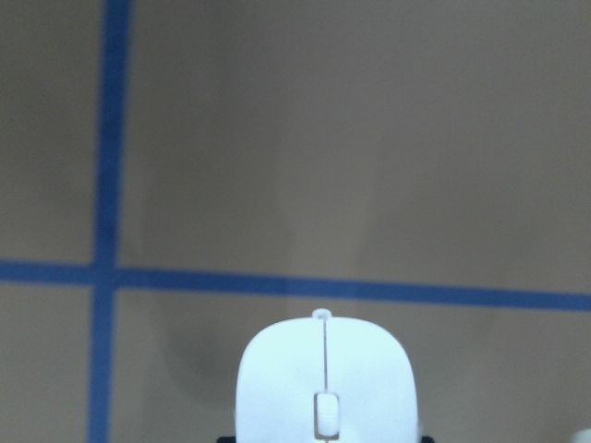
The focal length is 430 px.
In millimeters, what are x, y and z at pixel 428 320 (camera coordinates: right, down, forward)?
(68, 50, 222)

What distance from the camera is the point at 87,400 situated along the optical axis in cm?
20.2

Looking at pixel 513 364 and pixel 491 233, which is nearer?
pixel 491 233

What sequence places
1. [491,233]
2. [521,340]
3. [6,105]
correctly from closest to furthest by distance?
[6,105], [491,233], [521,340]

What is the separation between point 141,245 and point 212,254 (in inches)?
1.21

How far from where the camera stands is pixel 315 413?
12.7 centimetres

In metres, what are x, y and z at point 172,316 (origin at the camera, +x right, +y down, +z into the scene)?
(-0.057, 0.043, 0.198)

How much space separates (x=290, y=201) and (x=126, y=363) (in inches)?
4.26

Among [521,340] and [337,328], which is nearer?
[337,328]

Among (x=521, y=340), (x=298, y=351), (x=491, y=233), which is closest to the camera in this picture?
(x=298, y=351)

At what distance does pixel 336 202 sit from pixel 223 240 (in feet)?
0.176

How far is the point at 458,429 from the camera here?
24.6 centimetres

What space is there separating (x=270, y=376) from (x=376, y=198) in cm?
10.0

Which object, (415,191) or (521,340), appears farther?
(521,340)

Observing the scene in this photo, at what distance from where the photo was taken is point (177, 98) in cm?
17.2

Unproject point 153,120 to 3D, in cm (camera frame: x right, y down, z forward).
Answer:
(-5.7, -4.2, 17.3)

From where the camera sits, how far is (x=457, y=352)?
0.230 metres

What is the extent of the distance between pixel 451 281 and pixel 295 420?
123 mm

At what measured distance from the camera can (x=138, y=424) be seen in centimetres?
21.0

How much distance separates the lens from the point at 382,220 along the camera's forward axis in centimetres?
20.1

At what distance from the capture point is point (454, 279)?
0.217 metres

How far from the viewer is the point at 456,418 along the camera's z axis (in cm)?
24.4

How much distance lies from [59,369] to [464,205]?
0.204 m
